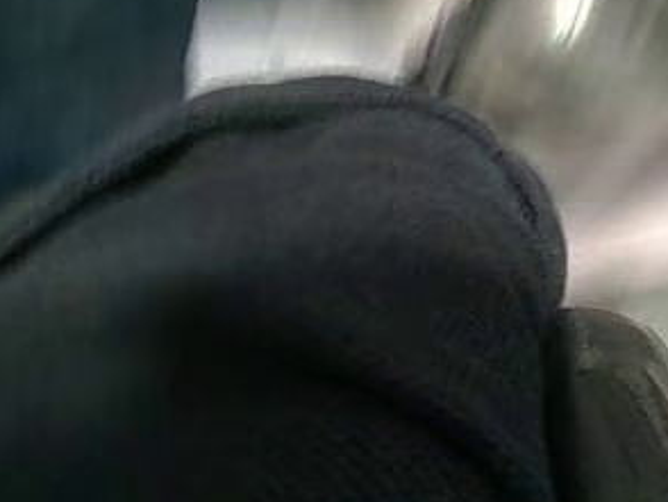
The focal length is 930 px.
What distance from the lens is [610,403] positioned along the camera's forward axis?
70 mm

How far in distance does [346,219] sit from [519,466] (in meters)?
0.023

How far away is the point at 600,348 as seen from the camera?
77mm

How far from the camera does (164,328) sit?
0.073m

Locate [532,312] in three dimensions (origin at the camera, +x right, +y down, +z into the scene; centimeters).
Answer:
(1.6, 0.5, 7.5)

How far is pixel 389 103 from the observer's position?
0.096 metres

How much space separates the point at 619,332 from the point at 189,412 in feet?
0.124

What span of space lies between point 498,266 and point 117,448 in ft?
0.107

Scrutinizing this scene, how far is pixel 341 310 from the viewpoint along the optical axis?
67 millimetres

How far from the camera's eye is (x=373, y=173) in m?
0.080

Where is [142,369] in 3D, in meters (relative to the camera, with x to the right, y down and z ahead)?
(-0.015, 0.009, 0.072)

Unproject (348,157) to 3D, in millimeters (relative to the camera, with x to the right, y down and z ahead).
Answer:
(1, -8, 84)

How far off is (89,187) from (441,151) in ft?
0.132

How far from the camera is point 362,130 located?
90 mm

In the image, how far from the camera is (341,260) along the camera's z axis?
7.0cm

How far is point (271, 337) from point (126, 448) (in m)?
0.014

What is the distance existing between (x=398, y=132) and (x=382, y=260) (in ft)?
0.073

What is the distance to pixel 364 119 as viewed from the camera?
0.303ft
